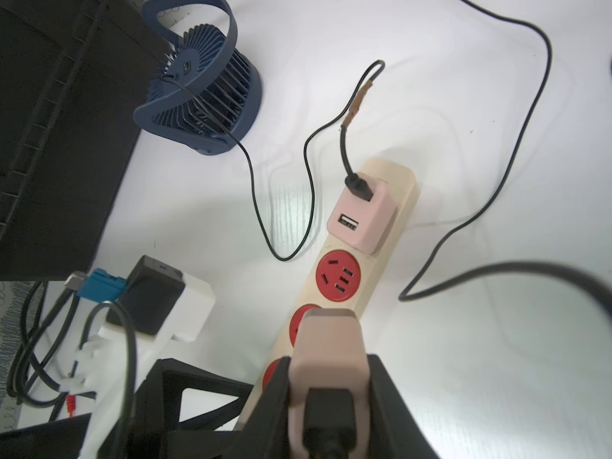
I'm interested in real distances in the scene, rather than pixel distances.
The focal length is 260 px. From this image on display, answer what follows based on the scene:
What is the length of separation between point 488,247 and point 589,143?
0.098 meters

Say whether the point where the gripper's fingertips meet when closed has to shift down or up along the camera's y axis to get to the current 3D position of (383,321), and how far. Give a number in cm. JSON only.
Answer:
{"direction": "down", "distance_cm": 2.1}

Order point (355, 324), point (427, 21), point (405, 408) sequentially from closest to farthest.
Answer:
point (405, 408) → point (355, 324) → point (427, 21)

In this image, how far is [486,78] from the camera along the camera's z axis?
21.0 cm

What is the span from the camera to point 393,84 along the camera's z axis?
25.3 centimetres

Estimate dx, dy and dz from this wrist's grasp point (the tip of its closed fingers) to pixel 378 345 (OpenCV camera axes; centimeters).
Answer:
(5.1, 3.8, 11.0)

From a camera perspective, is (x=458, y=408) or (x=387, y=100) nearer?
(x=458, y=408)

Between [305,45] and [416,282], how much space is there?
0.987 ft

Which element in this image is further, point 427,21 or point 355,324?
point 427,21

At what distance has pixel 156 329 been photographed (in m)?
0.154

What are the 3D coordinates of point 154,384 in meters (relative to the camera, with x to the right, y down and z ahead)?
(-0.091, 0.088, 0.166)

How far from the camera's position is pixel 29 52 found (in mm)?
325

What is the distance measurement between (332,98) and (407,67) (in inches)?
3.20

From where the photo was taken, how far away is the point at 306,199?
0.887 feet

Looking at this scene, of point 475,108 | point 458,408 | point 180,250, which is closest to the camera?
point 458,408

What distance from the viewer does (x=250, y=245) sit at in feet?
0.960

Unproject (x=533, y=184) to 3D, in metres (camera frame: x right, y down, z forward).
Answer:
(0.170, -0.031, 0.178)

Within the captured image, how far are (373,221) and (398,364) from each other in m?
0.113

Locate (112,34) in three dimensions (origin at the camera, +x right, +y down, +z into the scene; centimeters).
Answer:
(-27.2, -25.8, 38.3)

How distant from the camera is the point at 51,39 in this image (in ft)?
1.103

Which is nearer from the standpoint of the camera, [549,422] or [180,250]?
[549,422]

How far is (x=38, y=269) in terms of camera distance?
37.3 centimetres

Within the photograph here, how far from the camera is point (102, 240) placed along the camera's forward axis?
43.8cm

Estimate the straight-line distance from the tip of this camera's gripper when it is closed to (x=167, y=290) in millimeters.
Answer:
106

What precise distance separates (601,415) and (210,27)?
452 millimetres

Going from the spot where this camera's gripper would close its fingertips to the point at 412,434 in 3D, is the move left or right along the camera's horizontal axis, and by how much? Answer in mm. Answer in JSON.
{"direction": "right", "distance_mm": 17}

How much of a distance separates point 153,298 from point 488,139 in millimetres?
262
